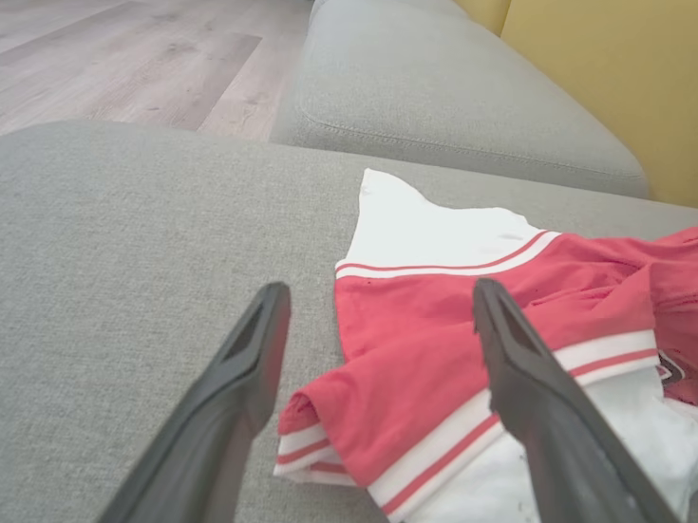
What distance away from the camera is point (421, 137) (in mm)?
608

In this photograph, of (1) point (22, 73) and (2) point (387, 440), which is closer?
(2) point (387, 440)

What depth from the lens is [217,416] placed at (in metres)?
0.07

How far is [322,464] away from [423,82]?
0.64m

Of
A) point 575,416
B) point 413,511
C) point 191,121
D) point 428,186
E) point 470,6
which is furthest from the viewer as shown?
point 470,6

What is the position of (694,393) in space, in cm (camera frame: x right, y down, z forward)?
(18.1, 6.9, 22.8)

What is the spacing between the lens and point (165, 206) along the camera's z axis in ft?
1.04

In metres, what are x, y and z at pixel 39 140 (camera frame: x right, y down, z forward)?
(-0.255, -0.100, 0.391)

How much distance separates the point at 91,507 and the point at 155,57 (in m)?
1.87

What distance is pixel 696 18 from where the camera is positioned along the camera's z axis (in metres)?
0.65

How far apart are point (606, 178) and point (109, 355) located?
652mm

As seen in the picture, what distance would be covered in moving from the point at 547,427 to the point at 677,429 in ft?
0.56

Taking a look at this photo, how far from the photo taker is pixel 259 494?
17.8 cm

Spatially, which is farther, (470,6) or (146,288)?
(470,6)

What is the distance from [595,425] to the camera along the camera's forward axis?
0.07 metres

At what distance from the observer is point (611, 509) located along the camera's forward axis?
2.15 inches

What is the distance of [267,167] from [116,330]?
0.20m

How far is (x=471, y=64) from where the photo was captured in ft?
2.77

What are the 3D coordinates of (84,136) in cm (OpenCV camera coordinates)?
(-22.5, -10.7, 40.5)

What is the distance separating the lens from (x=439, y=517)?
0.17m

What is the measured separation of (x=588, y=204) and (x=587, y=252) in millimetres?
183

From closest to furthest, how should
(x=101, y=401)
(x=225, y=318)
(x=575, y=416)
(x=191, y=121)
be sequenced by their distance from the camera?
1. (x=575, y=416)
2. (x=101, y=401)
3. (x=225, y=318)
4. (x=191, y=121)

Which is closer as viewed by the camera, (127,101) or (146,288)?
(146,288)
